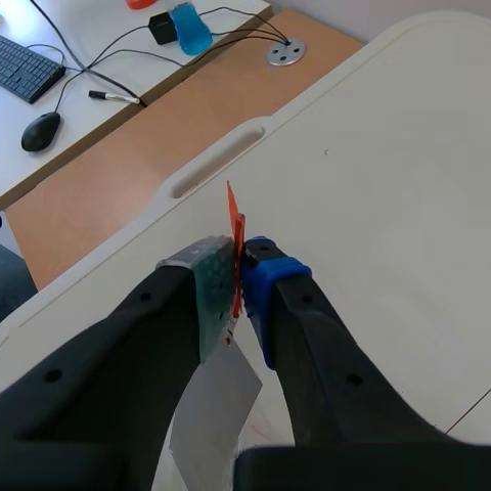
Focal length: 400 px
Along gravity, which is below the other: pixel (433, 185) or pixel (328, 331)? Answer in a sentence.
The one that's lower is pixel (433, 185).
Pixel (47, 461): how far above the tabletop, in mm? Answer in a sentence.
Relative to the tabletop, the height of pixel (47, 461) is 212 millimetres.
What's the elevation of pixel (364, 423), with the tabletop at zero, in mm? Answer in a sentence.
Relative to the tabletop, the height of pixel (364, 423) is 191 millimetres.
